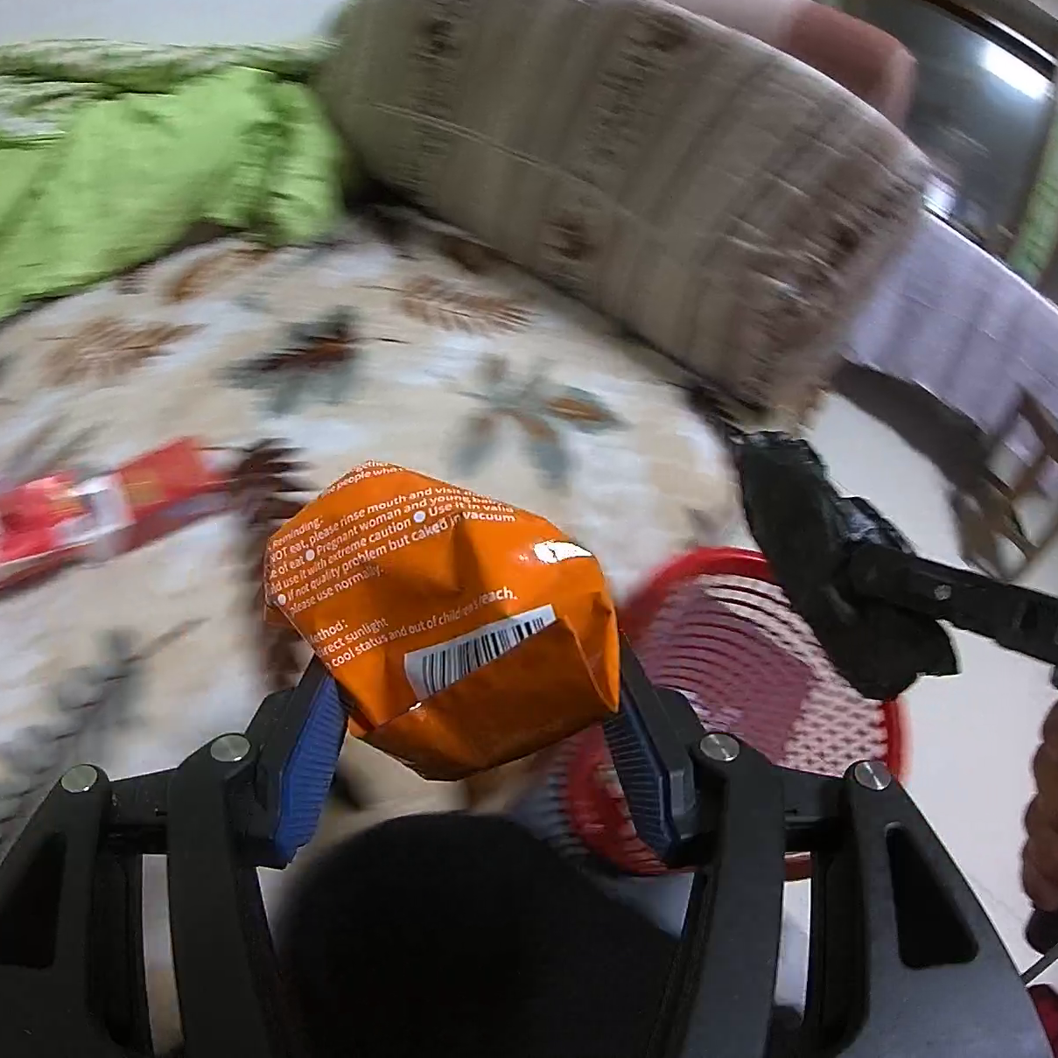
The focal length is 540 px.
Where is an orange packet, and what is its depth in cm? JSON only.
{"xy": [465, 629], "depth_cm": 8.7}
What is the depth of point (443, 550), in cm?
9.3
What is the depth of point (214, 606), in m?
0.241
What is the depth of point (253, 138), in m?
0.583
